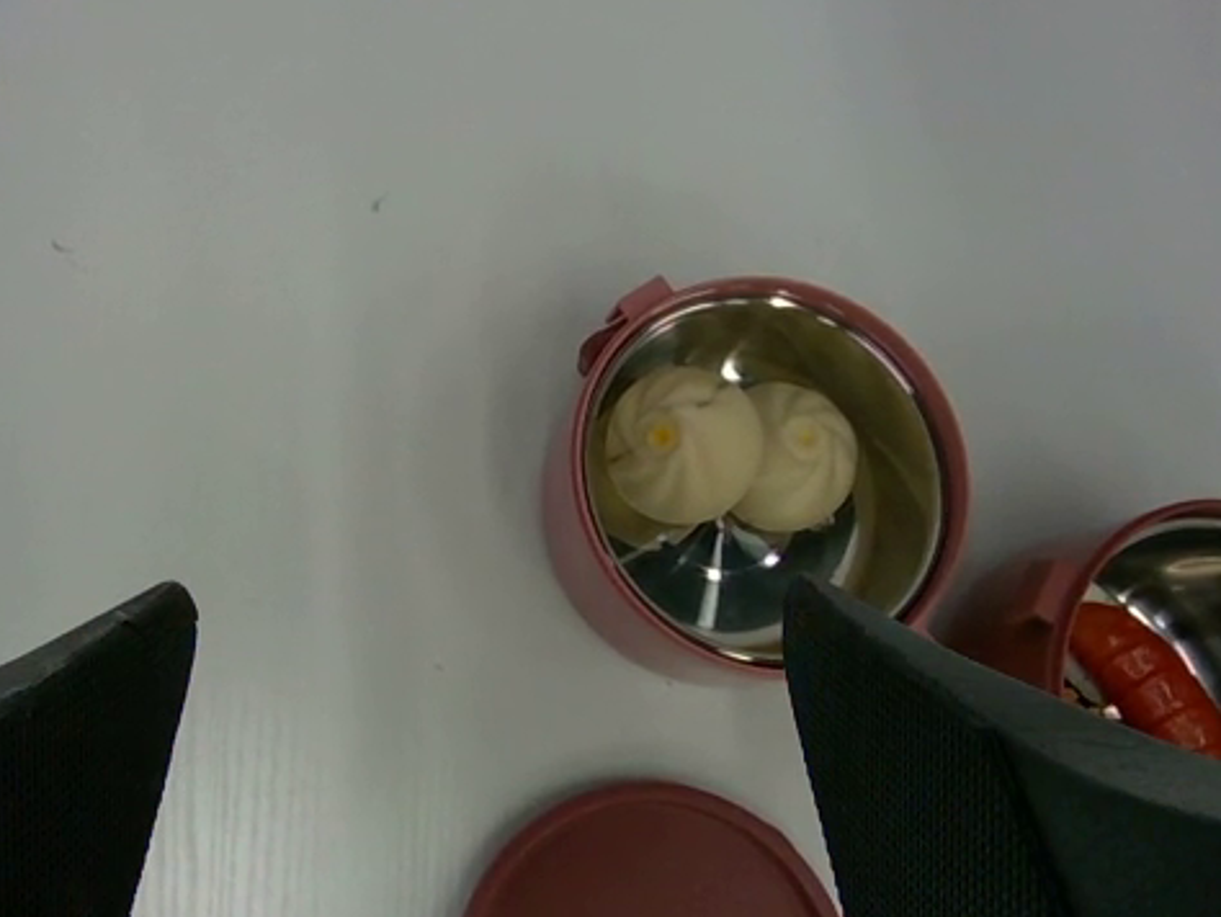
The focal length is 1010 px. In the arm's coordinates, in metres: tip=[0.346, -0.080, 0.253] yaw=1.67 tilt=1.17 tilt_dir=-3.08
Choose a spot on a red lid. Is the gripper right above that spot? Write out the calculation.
Red lid: at (647, 915)
Where the gripper would land: (418, 705)
Gap right in the image: about 0.084 m
Gap up in the image: about -0.075 m
Image right, in the arm's axes = (cos(yaw), sin(yaw)) = (cos(1.67), sin(1.67)) = (-0.099, 0.995)
Image up, in the arm's axes = (-sin(yaw), cos(yaw)) = (-0.995, -0.099)
Move = gap right * image right + gap up * image up = 0.084 * (-0.099, 0.995) + (-0.075) * (-0.995, -0.099) = (0.066, 0.091) m
Target = tip + move = (0.346, -0.080) + (0.066, 0.091) = (0.412, 0.011) m
Length of the move = sqrt(0.066^2 + 0.091^2) = 0.112 m
Lined up (within 0.02 m)? 0.112 >= 0.02, so no
